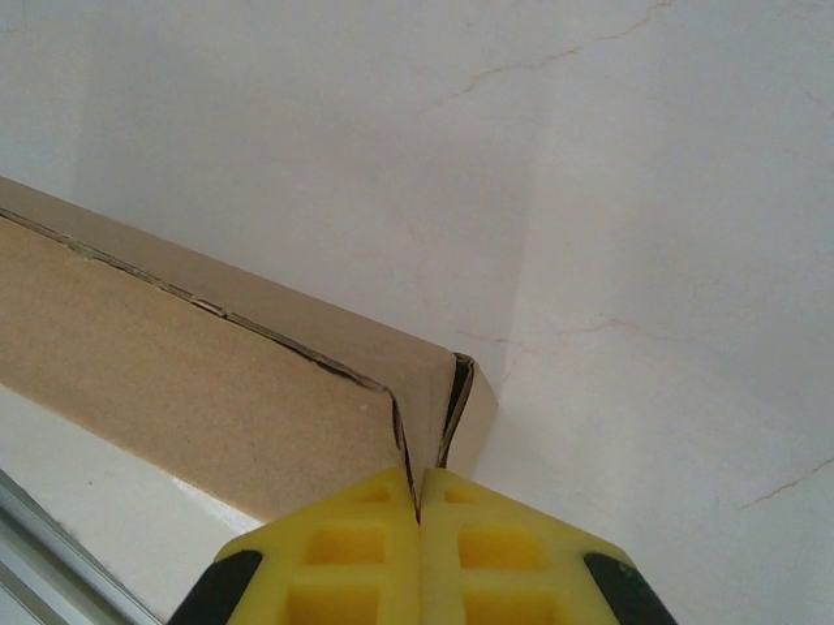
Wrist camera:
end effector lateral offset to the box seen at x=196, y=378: 5.3 cm to the left
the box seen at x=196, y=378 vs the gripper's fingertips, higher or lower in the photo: higher
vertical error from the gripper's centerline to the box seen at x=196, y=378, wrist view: 0.4 cm up
